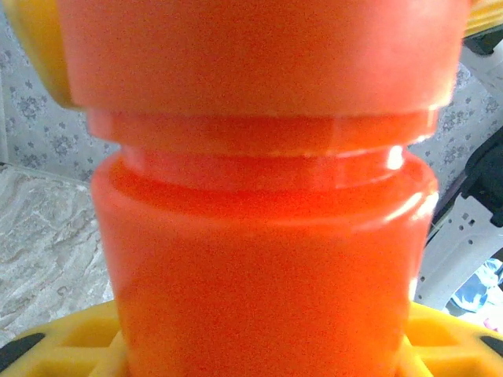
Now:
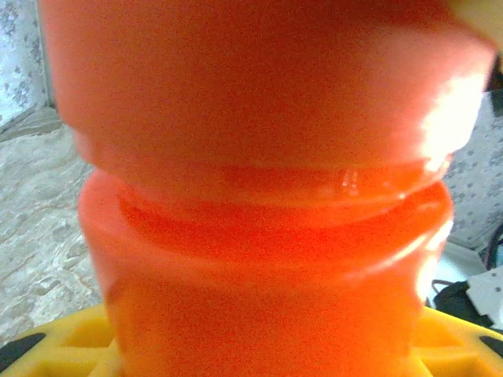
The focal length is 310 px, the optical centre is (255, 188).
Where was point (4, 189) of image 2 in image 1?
out of view
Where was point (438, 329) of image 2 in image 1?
on the gripper
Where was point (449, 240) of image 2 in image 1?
hidden
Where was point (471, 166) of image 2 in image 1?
hidden
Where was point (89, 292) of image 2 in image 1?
hidden
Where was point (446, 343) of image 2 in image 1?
on the gripper
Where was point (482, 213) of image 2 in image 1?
hidden
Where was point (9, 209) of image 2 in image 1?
out of view
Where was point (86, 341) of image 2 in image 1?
on the gripper
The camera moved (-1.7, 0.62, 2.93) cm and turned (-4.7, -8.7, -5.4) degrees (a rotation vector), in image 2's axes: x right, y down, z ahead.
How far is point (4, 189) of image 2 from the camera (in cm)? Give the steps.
Same point in image 1: out of view, so can't triangulate
Depth ≈ 44.5 cm
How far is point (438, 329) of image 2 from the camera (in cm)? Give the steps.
Same point in image 1: it moves with the camera, so can't triangulate
Depth ≈ 6.5 cm
